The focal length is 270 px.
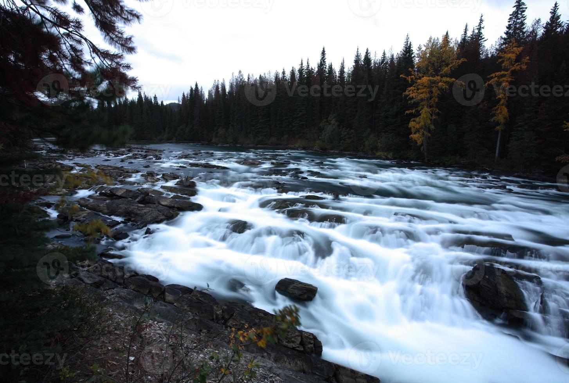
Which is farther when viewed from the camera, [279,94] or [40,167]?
[279,94]

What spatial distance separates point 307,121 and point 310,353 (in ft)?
170

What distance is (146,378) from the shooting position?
10.0 ft

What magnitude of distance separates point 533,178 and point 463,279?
791 inches

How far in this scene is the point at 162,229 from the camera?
34.3 feet

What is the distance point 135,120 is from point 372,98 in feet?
224

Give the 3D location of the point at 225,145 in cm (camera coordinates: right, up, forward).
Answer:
(-1250, 967, 5700)

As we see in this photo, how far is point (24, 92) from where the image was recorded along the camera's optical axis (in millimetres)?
2424

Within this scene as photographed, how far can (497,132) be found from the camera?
86.9ft

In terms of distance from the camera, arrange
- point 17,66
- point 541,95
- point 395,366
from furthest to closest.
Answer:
1. point 541,95
2. point 395,366
3. point 17,66

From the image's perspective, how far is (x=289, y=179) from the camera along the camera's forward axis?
59.9 ft

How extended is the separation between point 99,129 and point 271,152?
3787cm

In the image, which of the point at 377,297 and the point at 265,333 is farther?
the point at 377,297

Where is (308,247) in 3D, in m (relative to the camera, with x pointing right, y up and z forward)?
(0.80, -1.86, 8.89)

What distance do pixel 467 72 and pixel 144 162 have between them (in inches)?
1485

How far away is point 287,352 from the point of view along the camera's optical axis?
460 centimetres

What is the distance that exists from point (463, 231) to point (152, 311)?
9.83 metres

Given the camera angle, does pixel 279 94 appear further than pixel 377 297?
Yes

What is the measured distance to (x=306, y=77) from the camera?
59562 millimetres

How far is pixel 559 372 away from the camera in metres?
4.96

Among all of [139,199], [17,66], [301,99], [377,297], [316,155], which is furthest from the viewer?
[301,99]

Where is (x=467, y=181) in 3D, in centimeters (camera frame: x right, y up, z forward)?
(1297, 73, 1900)

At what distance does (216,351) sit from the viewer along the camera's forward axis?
12.8ft
